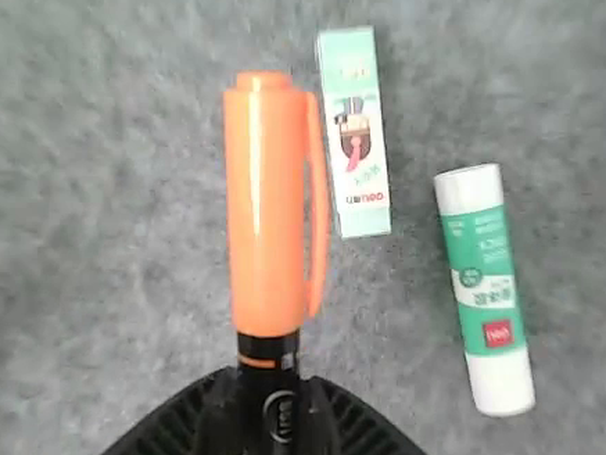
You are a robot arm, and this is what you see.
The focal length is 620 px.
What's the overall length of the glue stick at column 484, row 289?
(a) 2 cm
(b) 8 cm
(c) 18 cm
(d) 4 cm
(b)
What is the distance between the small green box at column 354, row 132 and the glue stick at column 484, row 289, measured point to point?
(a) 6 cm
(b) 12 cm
(a)
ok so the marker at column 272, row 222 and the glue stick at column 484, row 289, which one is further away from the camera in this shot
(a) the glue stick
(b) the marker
(a)
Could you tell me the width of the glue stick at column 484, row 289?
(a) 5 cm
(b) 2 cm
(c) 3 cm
(b)
